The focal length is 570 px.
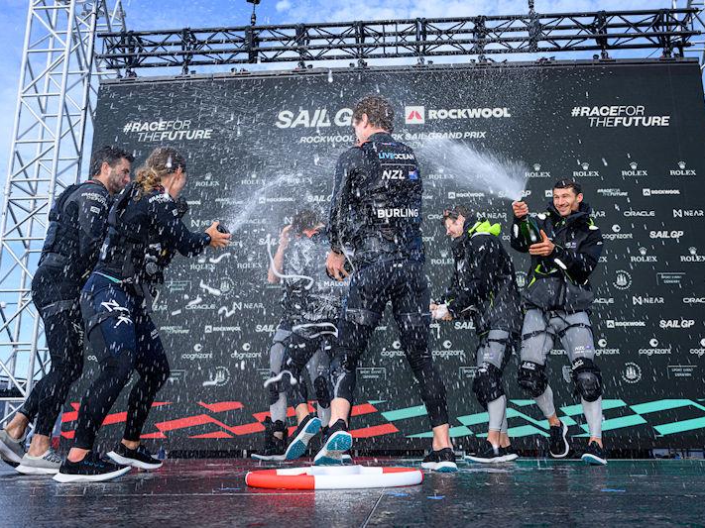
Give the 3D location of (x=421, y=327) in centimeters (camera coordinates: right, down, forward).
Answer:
(40, 37, 333)

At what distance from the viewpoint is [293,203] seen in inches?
336

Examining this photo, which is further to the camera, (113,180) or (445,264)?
(445,264)

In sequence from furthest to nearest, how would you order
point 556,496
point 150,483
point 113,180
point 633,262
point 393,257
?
point 633,262 → point 113,180 → point 393,257 → point 150,483 → point 556,496

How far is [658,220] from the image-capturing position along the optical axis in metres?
8.00

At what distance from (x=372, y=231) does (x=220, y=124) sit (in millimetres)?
6444

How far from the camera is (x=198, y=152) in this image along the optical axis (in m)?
8.96

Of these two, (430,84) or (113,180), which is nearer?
(113,180)

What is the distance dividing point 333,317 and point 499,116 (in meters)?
4.71

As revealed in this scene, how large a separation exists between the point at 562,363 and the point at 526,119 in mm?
3644

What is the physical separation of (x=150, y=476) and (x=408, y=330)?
5.46ft

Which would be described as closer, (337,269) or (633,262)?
(337,269)

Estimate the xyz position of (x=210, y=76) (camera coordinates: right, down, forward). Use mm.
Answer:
(-2281, -3016, 9293)

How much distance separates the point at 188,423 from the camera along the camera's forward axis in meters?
7.80

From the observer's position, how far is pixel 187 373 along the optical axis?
7.96 meters

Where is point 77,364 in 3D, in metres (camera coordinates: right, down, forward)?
(-1.90, 0.69, 4.00)

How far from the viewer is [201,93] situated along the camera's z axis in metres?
9.26

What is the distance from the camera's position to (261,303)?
26.8 ft

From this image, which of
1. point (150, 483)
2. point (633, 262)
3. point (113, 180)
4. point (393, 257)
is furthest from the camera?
point (633, 262)

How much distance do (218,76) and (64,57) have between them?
242cm

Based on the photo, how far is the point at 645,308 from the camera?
770 centimetres

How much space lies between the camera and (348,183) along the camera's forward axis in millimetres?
3360

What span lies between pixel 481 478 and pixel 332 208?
5.52 ft
